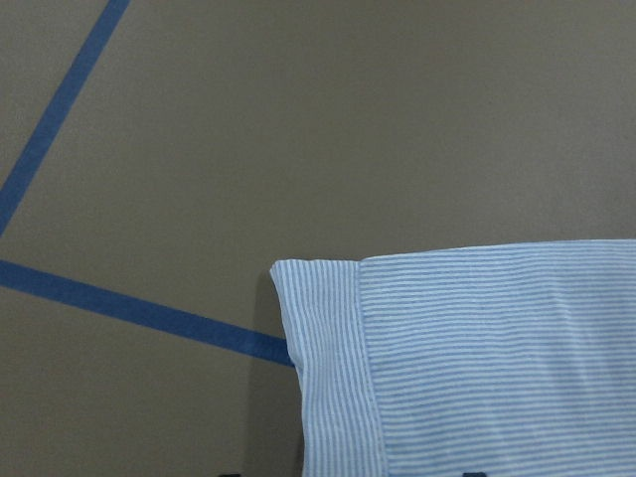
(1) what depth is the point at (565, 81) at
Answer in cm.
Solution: Approximately 26.2 centimeters.
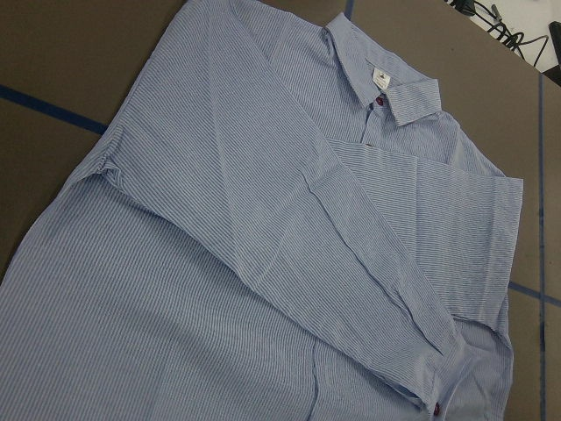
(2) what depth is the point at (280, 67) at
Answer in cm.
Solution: Approximately 44.4 centimeters.
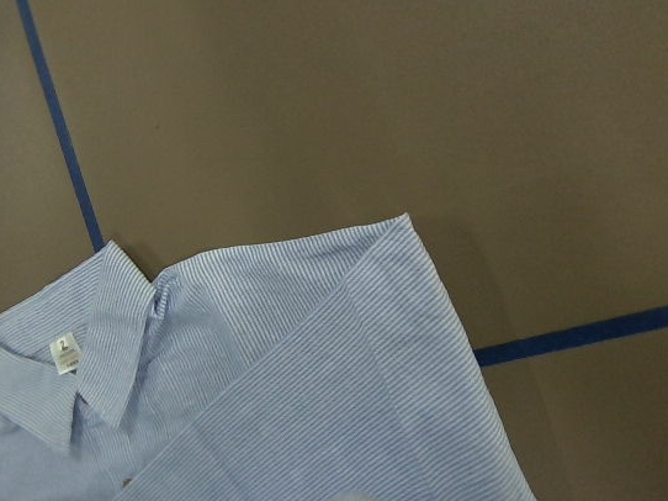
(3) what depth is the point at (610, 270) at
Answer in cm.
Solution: Approximately 27.9 centimeters.
